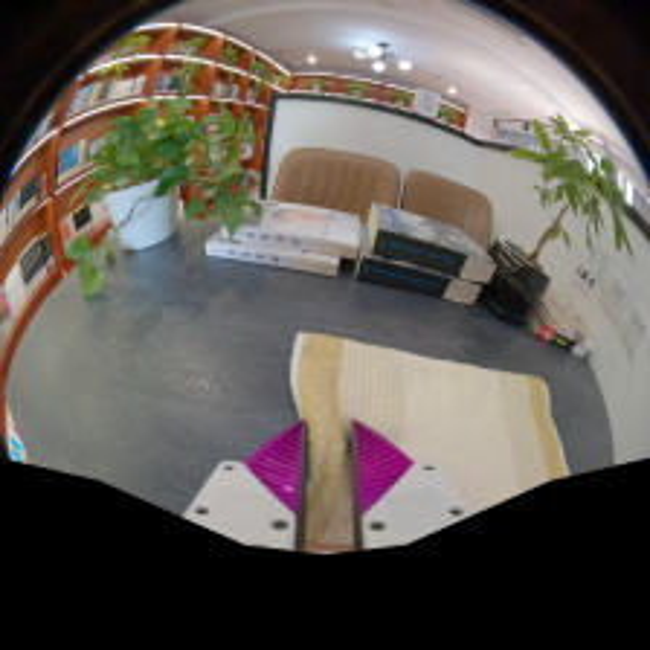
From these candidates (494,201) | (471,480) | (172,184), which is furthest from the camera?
(494,201)

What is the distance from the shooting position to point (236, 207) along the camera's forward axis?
1.083ft

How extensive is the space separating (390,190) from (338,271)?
0.536 m

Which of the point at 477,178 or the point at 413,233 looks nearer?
the point at 413,233

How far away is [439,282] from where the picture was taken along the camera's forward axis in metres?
0.355

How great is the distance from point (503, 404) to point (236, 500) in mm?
265

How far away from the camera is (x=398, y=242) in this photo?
0.328 m

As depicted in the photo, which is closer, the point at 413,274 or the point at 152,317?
the point at 152,317

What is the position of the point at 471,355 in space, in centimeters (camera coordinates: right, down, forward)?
(19.0, 4.1, 29.0)

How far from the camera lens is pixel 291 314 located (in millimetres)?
296

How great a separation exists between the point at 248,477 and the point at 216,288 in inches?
10.77

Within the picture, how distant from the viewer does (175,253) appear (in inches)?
14.35

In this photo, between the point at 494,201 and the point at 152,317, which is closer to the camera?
the point at 152,317

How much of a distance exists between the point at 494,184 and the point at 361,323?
3.806ft

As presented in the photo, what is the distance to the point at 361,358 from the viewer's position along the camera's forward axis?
238mm

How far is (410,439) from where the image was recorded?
18.1cm

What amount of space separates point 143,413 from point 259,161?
3914 millimetres

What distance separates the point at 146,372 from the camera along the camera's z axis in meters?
0.204

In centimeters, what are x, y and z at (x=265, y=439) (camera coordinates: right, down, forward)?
(-4.8, 9.2, 18.5)

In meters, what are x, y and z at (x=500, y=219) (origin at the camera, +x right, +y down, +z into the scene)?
(0.776, -0.466, 0.850)

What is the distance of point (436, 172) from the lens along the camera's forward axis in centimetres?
110.0

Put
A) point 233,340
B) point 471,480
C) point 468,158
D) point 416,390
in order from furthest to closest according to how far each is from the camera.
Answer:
point 468,158, point 233,340, point 416,390, point 471,480

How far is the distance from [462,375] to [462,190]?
2.896 ft
